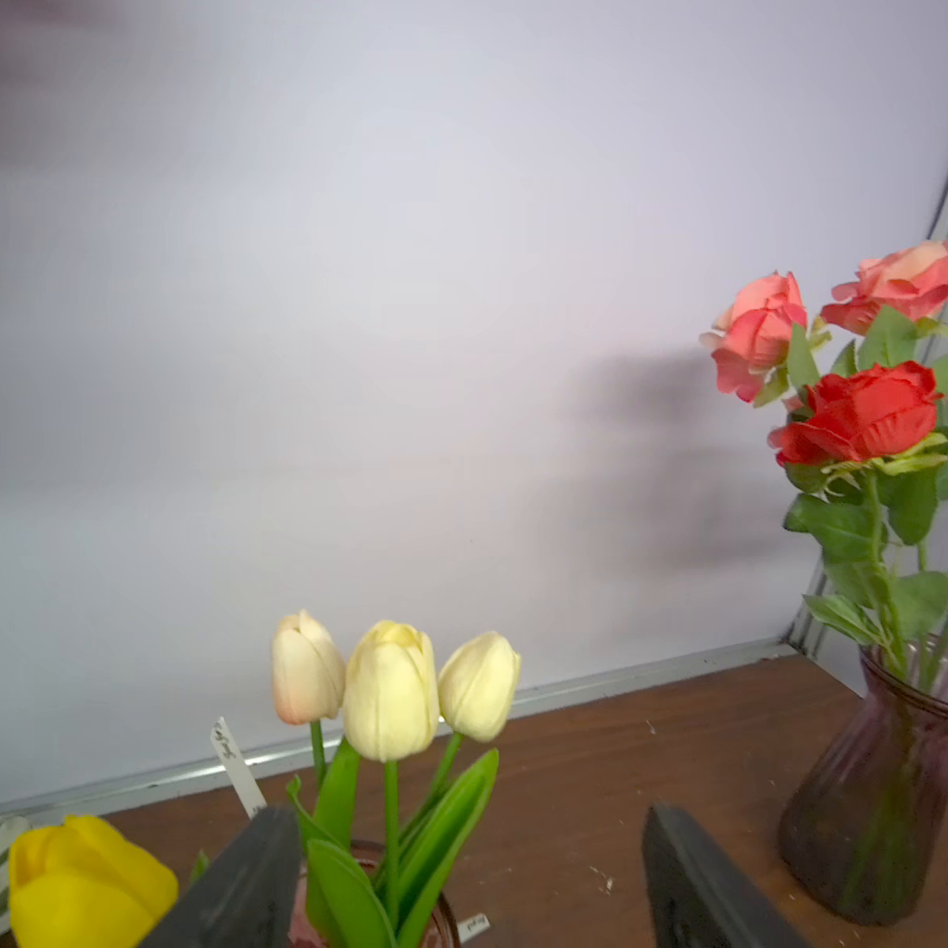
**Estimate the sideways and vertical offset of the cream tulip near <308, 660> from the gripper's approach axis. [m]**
Left by 0.065 m, then down by 0.065 m

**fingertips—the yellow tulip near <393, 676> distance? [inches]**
About 3.7 in

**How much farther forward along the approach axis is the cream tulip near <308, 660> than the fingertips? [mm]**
About 111 mm

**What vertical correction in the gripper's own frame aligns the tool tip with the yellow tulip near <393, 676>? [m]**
Down by 0.044 m

